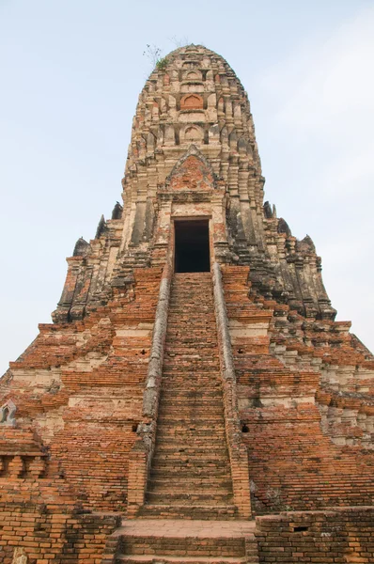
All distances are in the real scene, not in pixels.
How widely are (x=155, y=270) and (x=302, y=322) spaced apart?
19.5 ft

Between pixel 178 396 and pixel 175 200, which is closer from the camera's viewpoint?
pixel 178 396

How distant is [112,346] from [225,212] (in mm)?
7438

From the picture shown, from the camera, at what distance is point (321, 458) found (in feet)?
29.4

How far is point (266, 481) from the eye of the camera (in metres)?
8.55

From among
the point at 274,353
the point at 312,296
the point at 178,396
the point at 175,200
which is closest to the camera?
the point at 178,396

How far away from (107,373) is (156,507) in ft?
12.9

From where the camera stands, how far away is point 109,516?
5941 millimetres

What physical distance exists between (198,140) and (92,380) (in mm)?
16325

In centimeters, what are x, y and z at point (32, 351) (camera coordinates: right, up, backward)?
(-553, -247, -1670)

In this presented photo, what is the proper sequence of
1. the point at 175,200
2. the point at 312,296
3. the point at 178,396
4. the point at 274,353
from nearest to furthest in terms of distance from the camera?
the point at 178,396, the point at 274,353, the point at 175,200, the point at 312,296

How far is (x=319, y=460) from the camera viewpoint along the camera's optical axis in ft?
29.3

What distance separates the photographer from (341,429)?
11305 mm

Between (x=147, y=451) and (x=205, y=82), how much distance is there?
75.1 ft

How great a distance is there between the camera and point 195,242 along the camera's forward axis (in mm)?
20953

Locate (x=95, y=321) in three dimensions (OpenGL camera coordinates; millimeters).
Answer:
(-3030, -1321, -15453)

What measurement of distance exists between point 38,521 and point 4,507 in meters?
0.47

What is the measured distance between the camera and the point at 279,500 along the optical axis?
8.22 m

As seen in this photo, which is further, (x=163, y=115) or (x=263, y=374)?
(x=163, y=115)

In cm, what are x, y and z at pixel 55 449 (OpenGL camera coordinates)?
(-254, -325, -906)

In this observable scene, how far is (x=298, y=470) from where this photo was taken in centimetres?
875

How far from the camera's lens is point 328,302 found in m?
20.8

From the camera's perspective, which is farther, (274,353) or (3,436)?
(274,353)
